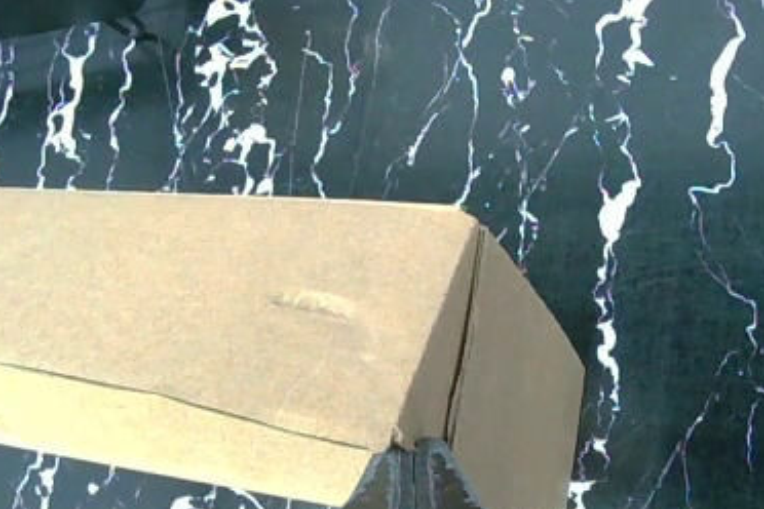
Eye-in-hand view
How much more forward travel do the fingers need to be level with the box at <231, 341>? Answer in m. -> 0.014 metres
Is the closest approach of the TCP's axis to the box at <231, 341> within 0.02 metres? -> No
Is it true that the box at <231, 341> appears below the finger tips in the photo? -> No
